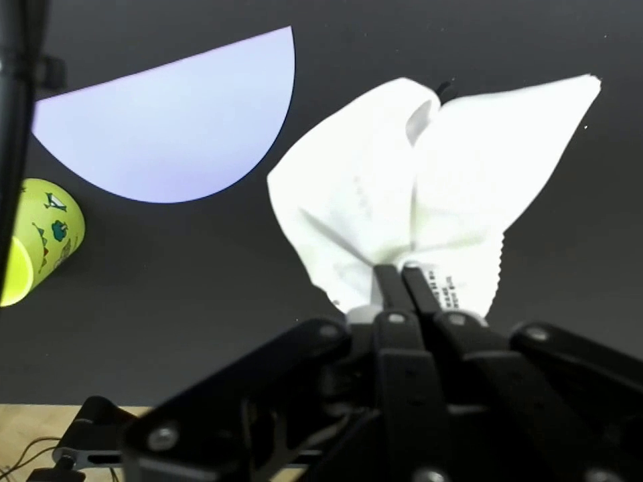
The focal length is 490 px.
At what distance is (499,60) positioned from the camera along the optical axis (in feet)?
1.348

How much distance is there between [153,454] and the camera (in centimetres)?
8.1

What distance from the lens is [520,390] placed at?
0.094 m

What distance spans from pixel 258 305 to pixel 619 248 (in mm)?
362

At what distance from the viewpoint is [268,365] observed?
106mm

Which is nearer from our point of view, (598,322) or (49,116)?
(49,116)

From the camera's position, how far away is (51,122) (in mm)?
448

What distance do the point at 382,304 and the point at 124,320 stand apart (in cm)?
46.5

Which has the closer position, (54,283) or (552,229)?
(552,229)

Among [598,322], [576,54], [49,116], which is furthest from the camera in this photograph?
[598,322]

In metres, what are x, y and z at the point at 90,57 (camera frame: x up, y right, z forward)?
(0.159, -0.200, 0.422)

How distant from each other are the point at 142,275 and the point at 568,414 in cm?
48.6

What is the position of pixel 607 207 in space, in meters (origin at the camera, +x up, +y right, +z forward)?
(0.031, 0.265, 0.462)

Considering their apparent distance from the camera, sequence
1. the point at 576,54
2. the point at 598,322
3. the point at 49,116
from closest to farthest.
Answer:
the point at 576,54
the point at 49,116
the point at 598,322

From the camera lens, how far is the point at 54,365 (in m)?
0.574

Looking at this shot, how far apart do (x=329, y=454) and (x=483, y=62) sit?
0.398 meters

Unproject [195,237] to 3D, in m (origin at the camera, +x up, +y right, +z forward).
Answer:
(0.004, -0.127, 0.493)

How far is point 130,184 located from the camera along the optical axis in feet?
1.541

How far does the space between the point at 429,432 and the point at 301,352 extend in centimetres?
3.9

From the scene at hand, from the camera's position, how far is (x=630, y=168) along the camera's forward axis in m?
0.446

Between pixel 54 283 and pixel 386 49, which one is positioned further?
pixel 54 283

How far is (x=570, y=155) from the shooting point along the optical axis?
0.442 meters

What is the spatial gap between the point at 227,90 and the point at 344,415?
361 mm
